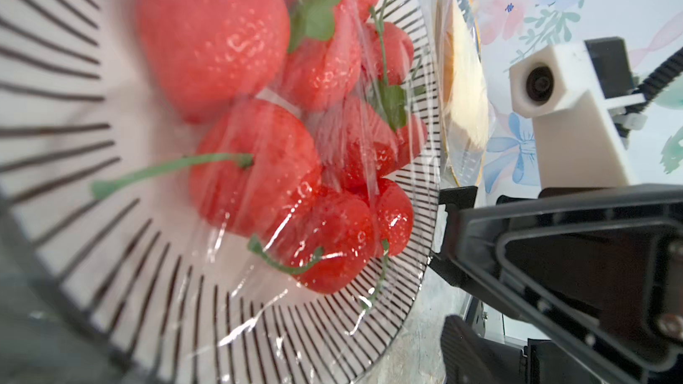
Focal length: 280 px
Would turning the camera to the left make the plate near x=62, y=118 drift toward the edge of the frame?
Answer:
no
If the photo were flipped vertically, which side would the plastic wrap near x=196, y=119 be on, right or left?
Answer:
left
The plate near x=62, y=118 would linger in the frame longest under a pan in which direction, right or left?
Answer:
left
Suppose the plastic wrap near x=196, y=119 gets bumped rightward in the photo. Does that move it toward the centre?
Answer:
yes
